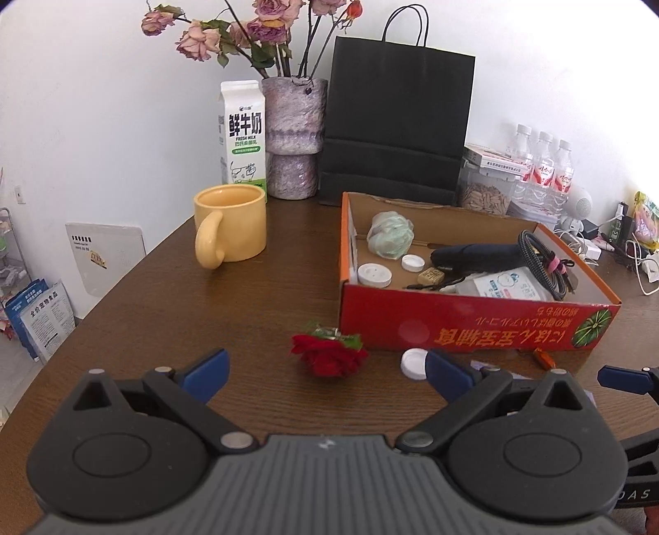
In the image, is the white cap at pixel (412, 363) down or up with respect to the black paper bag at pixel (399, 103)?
down
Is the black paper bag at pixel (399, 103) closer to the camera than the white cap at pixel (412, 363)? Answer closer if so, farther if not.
farther
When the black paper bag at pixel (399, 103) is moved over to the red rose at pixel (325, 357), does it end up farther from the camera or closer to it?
closer
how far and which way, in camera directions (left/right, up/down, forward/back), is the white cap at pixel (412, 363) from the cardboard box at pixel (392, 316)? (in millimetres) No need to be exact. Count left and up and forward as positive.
[-20, -41, 4]
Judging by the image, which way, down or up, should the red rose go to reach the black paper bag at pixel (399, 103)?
up
